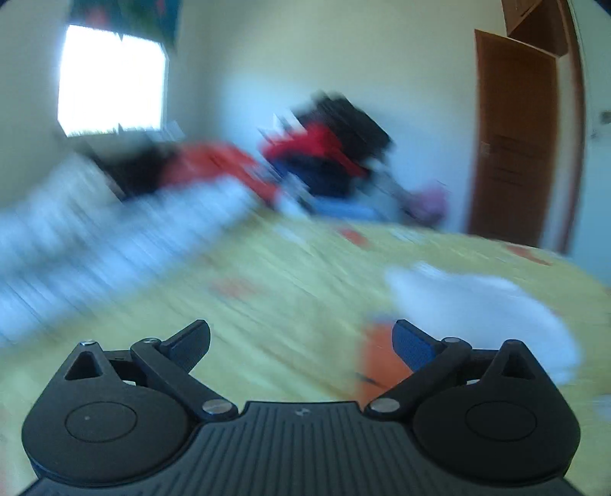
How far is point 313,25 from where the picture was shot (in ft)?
6.61

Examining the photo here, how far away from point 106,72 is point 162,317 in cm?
221.6

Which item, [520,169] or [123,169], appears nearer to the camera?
[123,169]

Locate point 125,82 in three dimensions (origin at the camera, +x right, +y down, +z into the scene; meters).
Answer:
(-1.404, -1.374, 1.639)

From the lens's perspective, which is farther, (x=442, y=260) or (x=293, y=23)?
(x=293, y=23)

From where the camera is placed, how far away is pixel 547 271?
0.59 meters

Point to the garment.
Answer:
(477, 306)

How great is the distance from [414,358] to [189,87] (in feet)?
10.00

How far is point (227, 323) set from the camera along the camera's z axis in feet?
1.21

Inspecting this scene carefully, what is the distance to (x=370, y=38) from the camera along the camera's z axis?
6.351ft

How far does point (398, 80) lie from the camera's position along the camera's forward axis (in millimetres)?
2021

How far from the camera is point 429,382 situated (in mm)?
68

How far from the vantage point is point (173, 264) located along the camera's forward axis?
1.572ft

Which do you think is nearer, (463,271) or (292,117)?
(463,271)

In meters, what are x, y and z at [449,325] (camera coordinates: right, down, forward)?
(0.215, 0.103, 0.368)

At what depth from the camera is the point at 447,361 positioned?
0.08 m

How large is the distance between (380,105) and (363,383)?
242.0cm

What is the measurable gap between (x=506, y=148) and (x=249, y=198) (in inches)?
94.24
